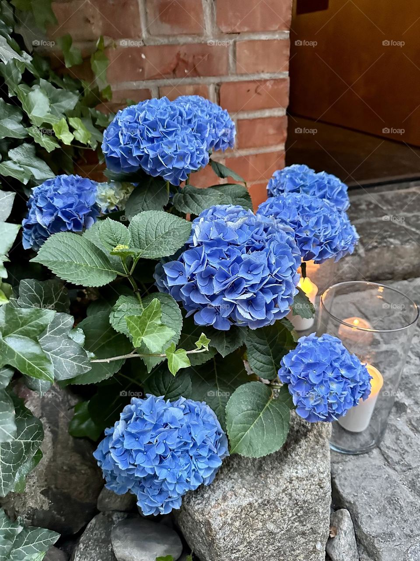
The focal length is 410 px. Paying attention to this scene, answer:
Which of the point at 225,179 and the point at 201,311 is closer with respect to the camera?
the point at 201,311

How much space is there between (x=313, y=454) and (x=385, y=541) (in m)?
0.23

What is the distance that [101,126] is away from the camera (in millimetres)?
994

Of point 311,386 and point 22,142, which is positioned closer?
point 311,386

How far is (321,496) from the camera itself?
69cm

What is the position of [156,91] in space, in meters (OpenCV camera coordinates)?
(-0.14, -0.50, 1.07)

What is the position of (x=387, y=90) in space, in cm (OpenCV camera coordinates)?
(126, -135, 289)

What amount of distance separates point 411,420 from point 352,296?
13.8 inches

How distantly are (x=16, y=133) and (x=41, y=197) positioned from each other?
19 cm

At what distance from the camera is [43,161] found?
836 mm

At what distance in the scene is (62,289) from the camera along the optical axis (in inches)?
28.2

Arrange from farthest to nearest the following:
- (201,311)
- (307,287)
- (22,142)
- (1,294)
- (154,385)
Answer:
(307,287), (22,142), (154,385), (201,311), (1,294)

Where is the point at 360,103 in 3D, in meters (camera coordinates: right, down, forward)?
(1.19, -1.39, 3.19)

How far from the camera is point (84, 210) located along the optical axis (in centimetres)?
72

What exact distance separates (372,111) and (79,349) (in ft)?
10.4

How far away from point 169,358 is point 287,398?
25 centimetres

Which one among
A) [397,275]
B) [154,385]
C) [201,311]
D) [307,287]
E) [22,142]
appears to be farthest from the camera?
[397,275]

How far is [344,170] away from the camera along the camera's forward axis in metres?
2.37

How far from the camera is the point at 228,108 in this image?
3.77 ft

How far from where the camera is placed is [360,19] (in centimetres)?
297

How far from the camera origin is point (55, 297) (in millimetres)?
710

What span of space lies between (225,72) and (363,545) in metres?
1.16

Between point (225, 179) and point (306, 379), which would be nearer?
point (306, 379)
